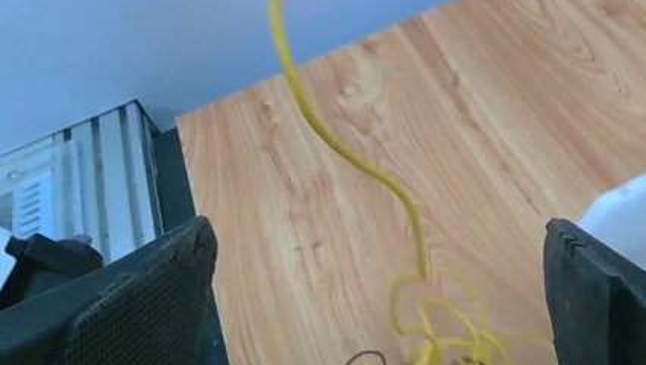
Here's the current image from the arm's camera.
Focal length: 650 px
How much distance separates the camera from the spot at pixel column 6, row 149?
27.9 inches from the camera.
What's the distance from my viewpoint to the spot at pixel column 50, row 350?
Its depth is about 3.3 inches.
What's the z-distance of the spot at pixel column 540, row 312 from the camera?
The depth is 17.0 inches.
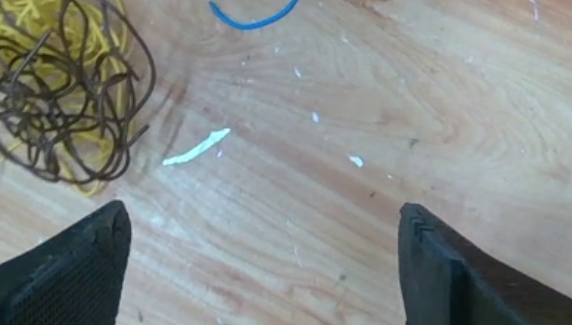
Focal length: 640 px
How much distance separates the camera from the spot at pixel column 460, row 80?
10.7 inches from the camera.
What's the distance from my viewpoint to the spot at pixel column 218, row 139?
Its depth is about 11.3 inches.
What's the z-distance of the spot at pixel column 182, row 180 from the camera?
The depth is 11.3 inches.
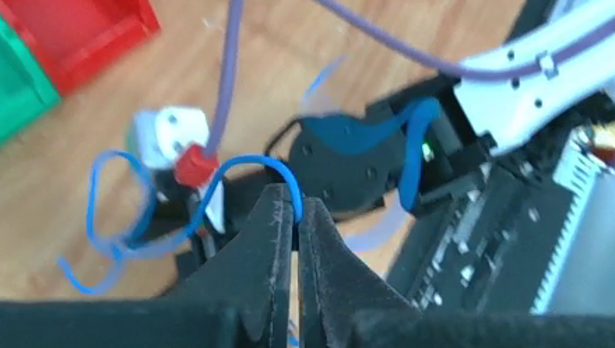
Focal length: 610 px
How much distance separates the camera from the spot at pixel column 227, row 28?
25.5 inches from the camera.
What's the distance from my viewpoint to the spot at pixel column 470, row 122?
Its depth is about 14.9 inches.
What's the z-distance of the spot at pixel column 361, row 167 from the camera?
The depth is 13.4 inches.
